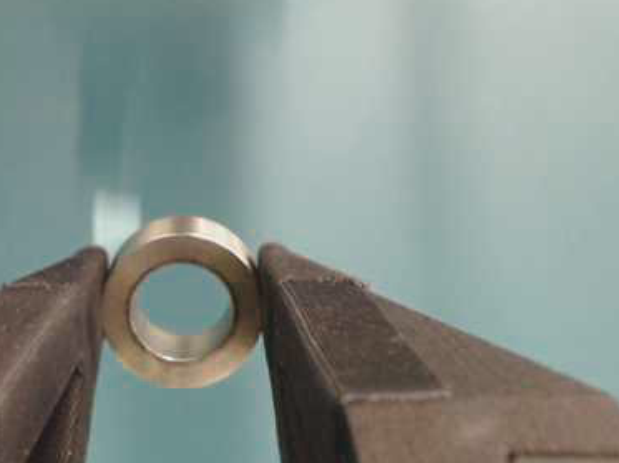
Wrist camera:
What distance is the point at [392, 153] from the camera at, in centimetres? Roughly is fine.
The point at [392, 153] has a depth from the camera of 32 centimetres.

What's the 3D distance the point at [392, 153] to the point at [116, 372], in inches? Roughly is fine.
The point at [116, 372] lies at a distance from the point at [392, 153] of about 4 inches.

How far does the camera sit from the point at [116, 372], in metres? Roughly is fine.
The camera is separated from the point at [116, 372] by 0.28 metres.

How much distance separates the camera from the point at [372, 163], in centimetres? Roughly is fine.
The range from the camera to the point at [372, 163] is 31 centimetres.

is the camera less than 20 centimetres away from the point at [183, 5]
no

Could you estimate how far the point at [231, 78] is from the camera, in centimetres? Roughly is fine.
In this image, the depth of the point at [231, 78] is roughly 32 centimetres.

